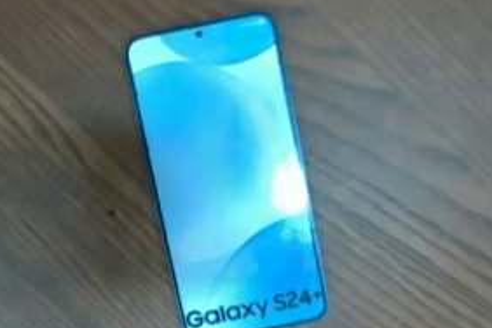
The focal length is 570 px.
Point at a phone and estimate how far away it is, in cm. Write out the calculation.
Pixel: (213, 107)
Endpoints: (155, 193), (302, 163)
Span in pixels = √((302 − 155)² + (193 − 163)²) = 150 px
True span ≈ 7.4 cm
Distance from the camera = focal length × true span ÷ span in pixels = 570 × 7.4 ÷ 150 = 28.1 cm
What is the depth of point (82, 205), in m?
0.29
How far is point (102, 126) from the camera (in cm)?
28.6
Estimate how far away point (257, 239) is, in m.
0.28
